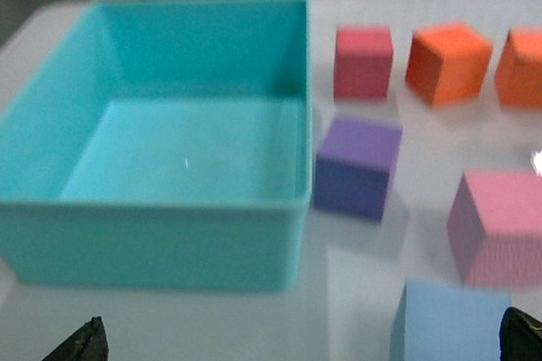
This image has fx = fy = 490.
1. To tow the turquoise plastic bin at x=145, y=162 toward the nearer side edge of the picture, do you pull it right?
no
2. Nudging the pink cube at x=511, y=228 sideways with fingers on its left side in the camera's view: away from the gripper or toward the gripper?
away from the gripper
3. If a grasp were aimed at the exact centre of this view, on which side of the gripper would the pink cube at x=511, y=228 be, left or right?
right
